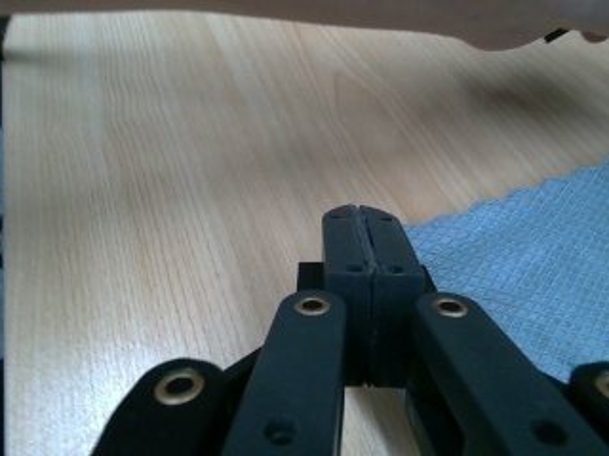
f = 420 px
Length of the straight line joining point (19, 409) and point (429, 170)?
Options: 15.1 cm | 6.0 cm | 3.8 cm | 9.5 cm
15.1 cm
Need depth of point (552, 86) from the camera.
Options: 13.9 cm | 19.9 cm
19.9 cm
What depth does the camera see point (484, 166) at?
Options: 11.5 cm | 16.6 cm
16.6 cm
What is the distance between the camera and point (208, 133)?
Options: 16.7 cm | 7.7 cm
16.7 cm
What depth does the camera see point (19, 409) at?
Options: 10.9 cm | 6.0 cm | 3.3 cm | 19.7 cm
10.9 cm
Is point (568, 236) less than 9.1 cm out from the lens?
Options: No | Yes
No
